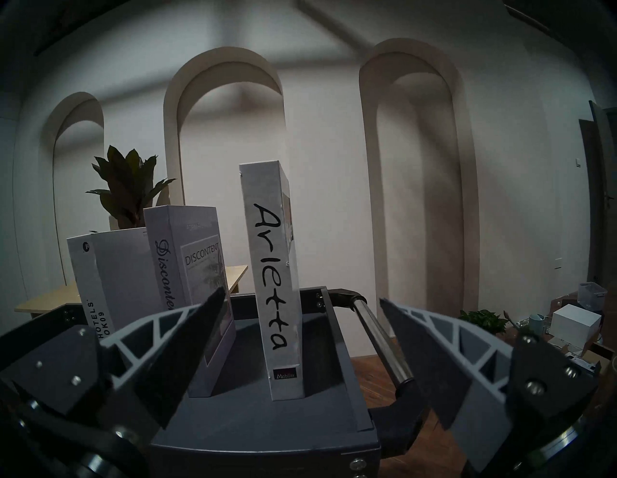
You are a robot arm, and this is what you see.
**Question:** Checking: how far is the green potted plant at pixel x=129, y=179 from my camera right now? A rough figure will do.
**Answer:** about 1220 millimetres

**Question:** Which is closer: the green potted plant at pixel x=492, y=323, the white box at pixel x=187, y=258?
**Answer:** the white box

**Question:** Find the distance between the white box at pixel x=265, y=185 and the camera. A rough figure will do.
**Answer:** about 233 millimetres

